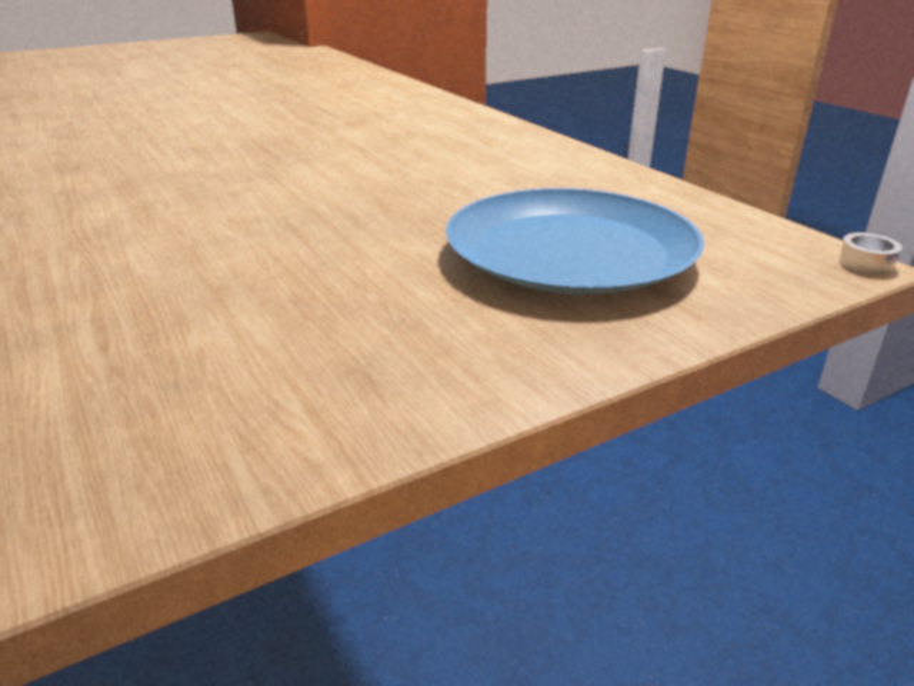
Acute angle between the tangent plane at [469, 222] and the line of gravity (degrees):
53 deg
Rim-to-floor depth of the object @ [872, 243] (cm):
1.3 cm
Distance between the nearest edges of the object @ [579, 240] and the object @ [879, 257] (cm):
10.3 cm
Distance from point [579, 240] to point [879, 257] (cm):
21.0 cm
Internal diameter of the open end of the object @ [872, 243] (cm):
2.9 cm
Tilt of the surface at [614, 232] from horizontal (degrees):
0 deg
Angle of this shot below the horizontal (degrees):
31 deg
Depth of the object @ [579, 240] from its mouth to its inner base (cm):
1.5 cm
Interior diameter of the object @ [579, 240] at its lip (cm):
18.1 cm
